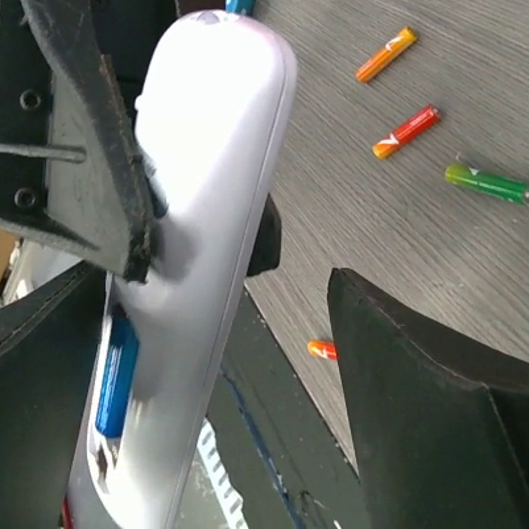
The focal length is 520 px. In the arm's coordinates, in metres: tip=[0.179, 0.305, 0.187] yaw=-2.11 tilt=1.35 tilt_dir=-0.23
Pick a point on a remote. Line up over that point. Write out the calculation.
Remote: at (217, 160)
Where the gripper would land: (215, 274)
Gap right in the picture: about 0.045 m
Gap up in the picture: about 0.011 m
Picture right, in the arm's axes = (cos(yaw), sin(yaw)) = (cos(-2.11), sin(-2.11)) = (-0.513, -0.858)
Picture up, in the arm's axes = (-sin(yaw), cos(yaw)) = (0.858, -0.513)
Move = gap right * picture right + gap up * picture up = 0.045 * (-0.513, -0.858) + 0.011 * (0.858, -0.513) = (-0.014, -0.044) m
New position = tip + move = (0.179, 0.305) + (-0.014, -0.044) = (0.165, 0.261) m
Length of the move = sqrt((-0.014)^2 + (-0.044)^2) = 0.046 m
Already lined up (within 0.02 m)? 0.046 >= 0.02, so no
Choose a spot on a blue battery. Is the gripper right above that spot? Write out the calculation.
Blue battery: at (114, 377)
Where the gripper would land: (215, 274)
Gap right in the picture: about -0.007 m
Gap up in the picture: about -0.029 m
Picture right, in the arm's axes = (cos(yaw), sin(yaw)) = (cos(-2.11), sin(-2.11)) = (-0.513, -0.858)
Picture up, in the arm's axes = (-sin(yaw), cos(yaw)) = (0.858, -0.513)
Move = gap right * picture right + gap up * picture up = -0.007 * (-0.513, -0.858) + (-0.029) * (0.858, -0.513) = (-0.021, 0.021) m
New position = tip + move = (0.179, 0.305) + (-0.021, 0.021) = (0.158, 0.326) m
Length of the move = sqrt((-0.021)^2 + 0.021^2) = 0.030 m
Lined up (within 0.02 m)? 0.030 >= 0.02, so no
